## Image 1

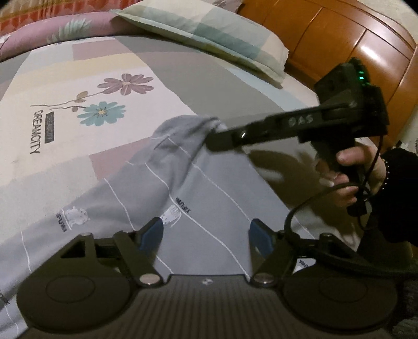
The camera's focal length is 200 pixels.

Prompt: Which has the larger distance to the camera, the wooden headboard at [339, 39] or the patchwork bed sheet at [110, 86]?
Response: wooden headboard

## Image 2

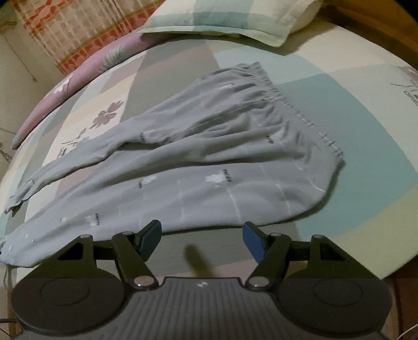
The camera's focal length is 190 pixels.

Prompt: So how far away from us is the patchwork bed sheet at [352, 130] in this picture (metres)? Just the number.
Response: 0.183

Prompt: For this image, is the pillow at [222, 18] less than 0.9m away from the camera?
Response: yes

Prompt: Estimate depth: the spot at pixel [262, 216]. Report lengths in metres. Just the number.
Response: 0.177

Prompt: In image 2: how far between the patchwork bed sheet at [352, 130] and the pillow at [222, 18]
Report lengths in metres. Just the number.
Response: 0.464

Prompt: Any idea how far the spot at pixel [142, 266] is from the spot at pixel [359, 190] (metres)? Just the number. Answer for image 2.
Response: 0.199

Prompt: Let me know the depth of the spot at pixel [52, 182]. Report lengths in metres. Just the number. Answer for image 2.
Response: 0.373

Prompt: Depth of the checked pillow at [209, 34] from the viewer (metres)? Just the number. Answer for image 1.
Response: 0.540

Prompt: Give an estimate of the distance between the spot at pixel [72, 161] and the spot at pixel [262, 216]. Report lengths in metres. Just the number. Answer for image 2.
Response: 0.394

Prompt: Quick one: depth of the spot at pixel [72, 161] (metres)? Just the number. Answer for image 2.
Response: 0.357

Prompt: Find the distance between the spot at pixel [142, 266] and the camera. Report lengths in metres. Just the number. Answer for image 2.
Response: 0.066

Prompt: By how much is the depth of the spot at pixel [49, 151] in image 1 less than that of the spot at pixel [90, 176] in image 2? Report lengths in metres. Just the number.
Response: 0.137

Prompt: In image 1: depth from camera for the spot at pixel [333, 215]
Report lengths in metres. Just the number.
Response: 0.231

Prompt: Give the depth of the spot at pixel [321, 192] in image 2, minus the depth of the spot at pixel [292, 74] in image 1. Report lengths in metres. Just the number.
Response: -0.637

